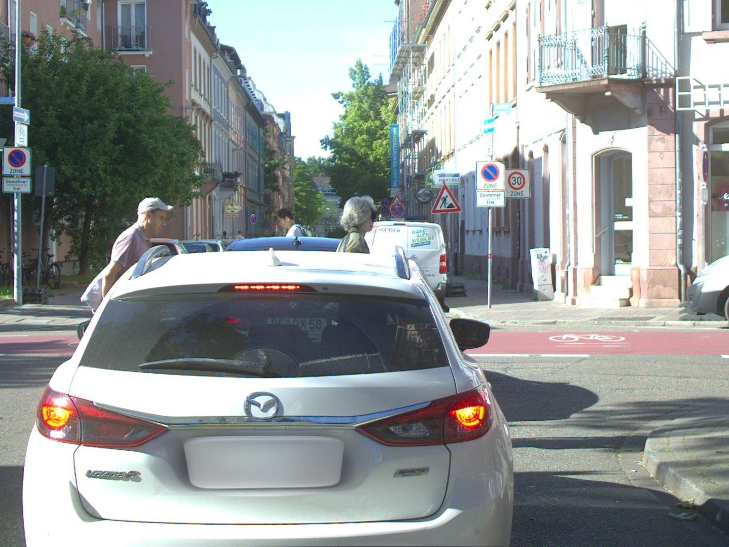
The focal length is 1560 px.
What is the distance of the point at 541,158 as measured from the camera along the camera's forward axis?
38933mm

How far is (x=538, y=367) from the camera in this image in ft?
56.7

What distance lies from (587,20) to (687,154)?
11.9 feet

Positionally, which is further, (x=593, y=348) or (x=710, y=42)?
(x=710, y=42)

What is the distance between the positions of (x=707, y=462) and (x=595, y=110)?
69.7 feet

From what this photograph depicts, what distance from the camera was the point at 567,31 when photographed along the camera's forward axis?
1307 inches

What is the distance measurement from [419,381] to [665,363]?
12685mm

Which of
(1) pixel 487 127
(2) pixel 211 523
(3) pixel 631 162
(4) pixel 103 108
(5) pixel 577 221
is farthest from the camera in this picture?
(1) pixel 487 127

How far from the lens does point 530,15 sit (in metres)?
39.8

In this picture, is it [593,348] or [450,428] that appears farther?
[593,348]

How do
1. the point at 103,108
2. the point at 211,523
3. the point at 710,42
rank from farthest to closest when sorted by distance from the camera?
the point at 103,108, the point at 710,42, the point at 211,523

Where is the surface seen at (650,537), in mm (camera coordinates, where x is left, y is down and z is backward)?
(-1501, 1375, -8179)

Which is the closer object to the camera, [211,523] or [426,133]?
[211,523]

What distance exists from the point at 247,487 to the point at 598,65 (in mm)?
26114

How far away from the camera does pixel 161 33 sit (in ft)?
225

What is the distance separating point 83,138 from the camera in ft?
137

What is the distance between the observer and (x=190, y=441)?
513 centimetres

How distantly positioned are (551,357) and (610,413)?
5216 millimetres

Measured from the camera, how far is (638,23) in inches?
1176

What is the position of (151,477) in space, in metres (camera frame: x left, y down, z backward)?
(0.70, 0.67, -5.15)

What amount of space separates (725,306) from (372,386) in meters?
19.2

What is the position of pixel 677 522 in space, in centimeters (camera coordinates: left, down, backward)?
(-170, 135, -848)

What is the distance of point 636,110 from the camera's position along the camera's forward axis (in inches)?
1169
